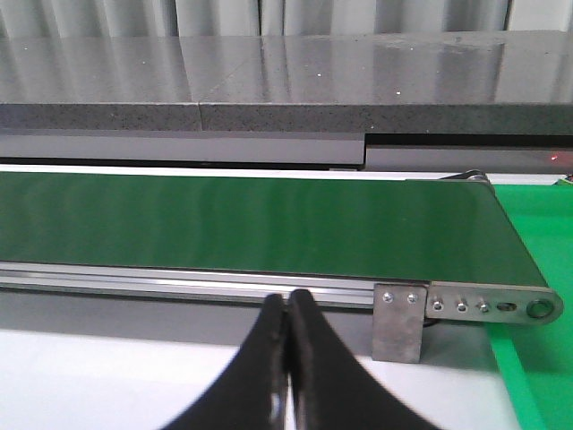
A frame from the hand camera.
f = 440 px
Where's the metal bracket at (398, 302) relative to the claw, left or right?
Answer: right
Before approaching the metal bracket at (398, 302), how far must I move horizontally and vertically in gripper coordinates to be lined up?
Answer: right by 7.2cm and down by 9.1cm
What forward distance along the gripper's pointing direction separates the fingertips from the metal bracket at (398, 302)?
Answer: 15.3cm
